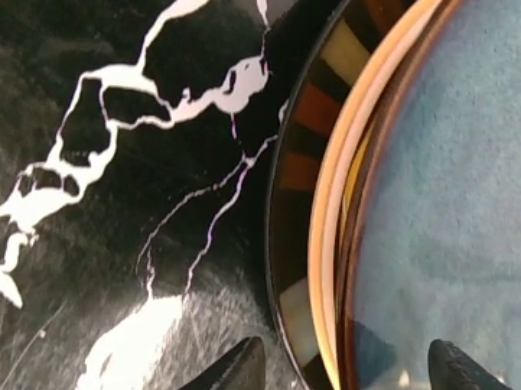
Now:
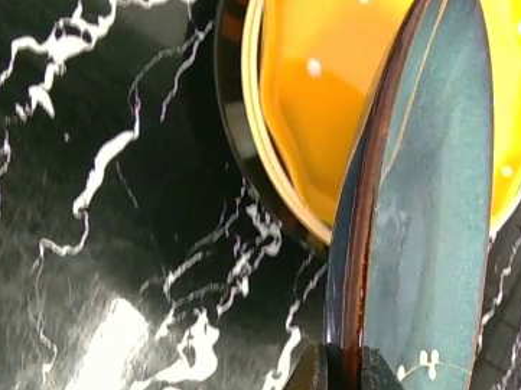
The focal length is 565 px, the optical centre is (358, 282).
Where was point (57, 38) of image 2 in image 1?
[23, 193]
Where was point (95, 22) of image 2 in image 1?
[85, 161]
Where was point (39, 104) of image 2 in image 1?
out of view
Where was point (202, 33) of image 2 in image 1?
[253, 159]
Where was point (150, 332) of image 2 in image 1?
out of view
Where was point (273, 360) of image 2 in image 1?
out of view
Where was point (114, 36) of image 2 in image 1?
[115, 180]
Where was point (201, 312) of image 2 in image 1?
out of view
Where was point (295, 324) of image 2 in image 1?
out of view
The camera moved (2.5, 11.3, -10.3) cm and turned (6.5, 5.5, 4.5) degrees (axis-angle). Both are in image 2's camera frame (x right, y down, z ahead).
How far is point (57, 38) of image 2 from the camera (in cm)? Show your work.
Same point in image 1: (23, 193)
Lens distortion: small
With the camera's turn undone = (23, 193) rotated by (-6.5, -5.5, -4.5) degrees = (-55, 284)
Disparity in y = 284 - 38 = 246 px
Pixels from centre = 284 - 282 = 2 px
Depth = (focal length × move down - pixels from centre × move ahead) / disparity = (565 × 11.3 - 2 × (-10.3)) / 246 = (6384.5 - (-20.6)) / 246 = 6405.1 / 246 = 26.0 cm
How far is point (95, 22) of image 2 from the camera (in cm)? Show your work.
Same point in image 1: (85, 161)
Lens distortion: small
With the camera's turn undone = (85, 161) rotated by (-6.5, -5.5, -4.5) degrees = (13, 247)
Disparity in y = 247 - 22 = 225 px
Pixels from centre = 247 - 282 = -35 px
Depth = (focal length × move down - pixels from centre × move ahead) / disparity = (565 × 11.3 - (-35) × (-10.3)) / 225 = (6384.5 - 360.5) / 225 = 6024 / 225 = 26.8 cm
